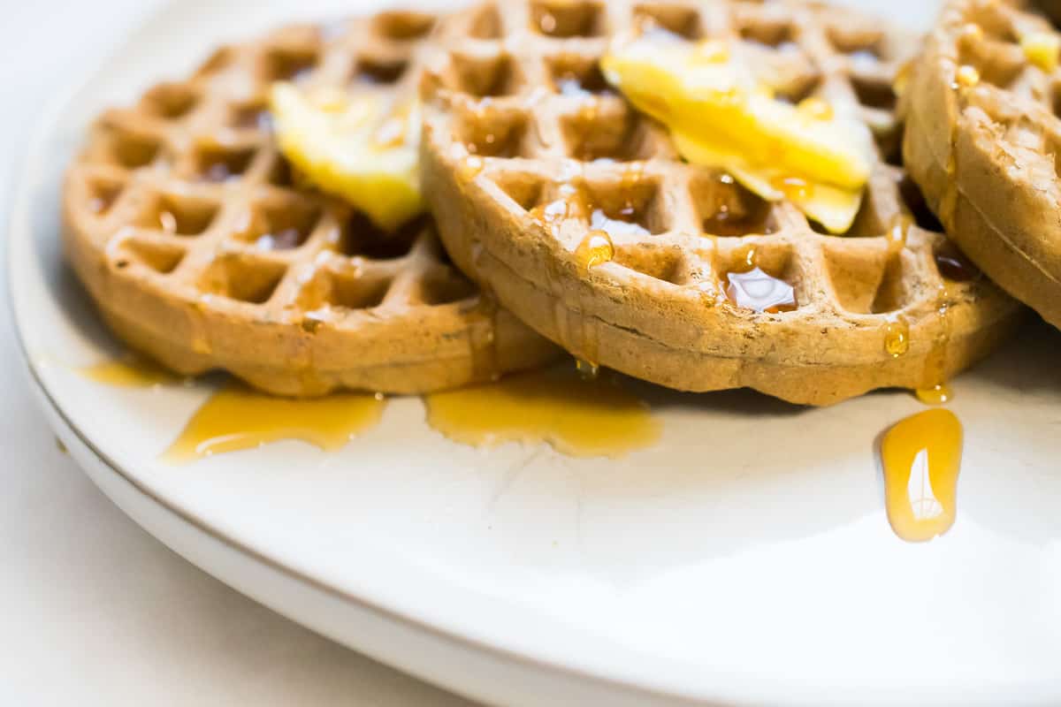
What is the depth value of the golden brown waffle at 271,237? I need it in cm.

26.6 cm, roughly.

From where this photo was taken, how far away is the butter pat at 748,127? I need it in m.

Depth: 0.244 m.

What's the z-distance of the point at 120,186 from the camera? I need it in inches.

Its depth is about 10.8 in.

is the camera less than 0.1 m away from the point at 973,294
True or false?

false

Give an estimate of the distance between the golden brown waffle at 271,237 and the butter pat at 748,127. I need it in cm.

roughly 8.3 cm

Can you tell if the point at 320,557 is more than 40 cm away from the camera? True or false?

false

